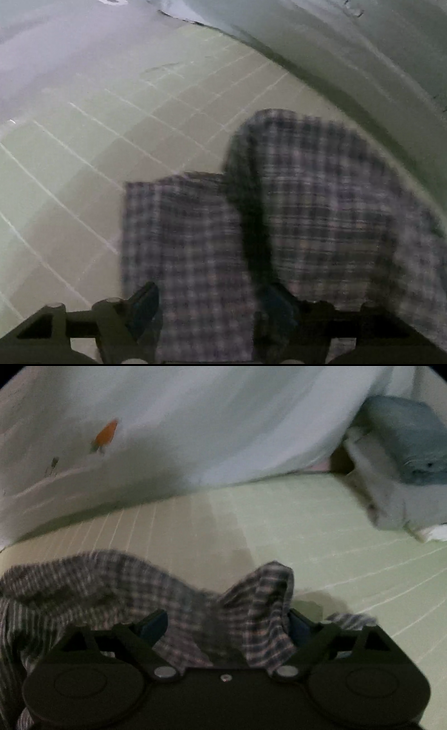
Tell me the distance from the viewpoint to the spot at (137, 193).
I'd say 8.4 inches.
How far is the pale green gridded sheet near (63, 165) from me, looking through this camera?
About 8.3 inches from the camera.
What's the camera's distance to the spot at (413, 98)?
The depth is 12.3 inches.
